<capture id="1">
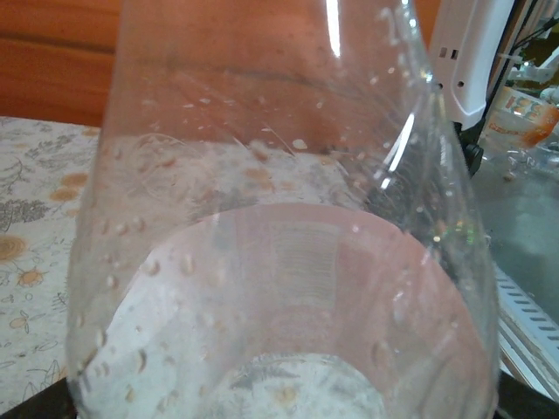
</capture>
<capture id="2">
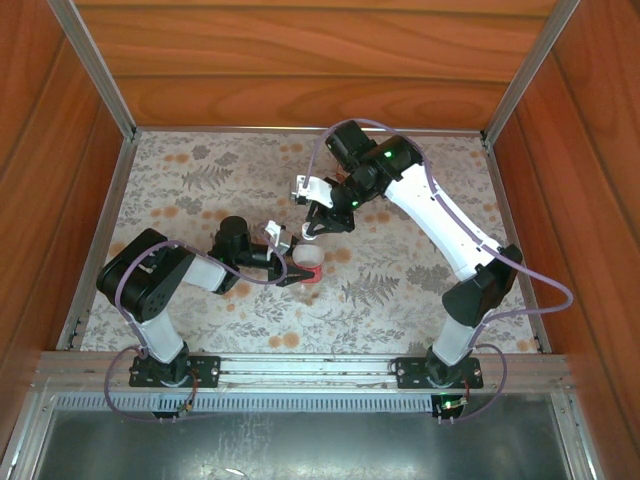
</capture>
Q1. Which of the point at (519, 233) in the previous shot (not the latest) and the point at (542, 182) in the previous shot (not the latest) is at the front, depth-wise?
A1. Looks like the point at (519, 233) in the previous shot (not the latest).

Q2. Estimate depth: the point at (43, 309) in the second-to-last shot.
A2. Close to 25.2 cm.

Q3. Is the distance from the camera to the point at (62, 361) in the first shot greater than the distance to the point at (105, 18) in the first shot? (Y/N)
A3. N

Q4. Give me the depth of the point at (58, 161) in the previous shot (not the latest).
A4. That's 45.8 cm.

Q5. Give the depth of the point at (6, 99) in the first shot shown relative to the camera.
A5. I'd estimate 60.4 cm.

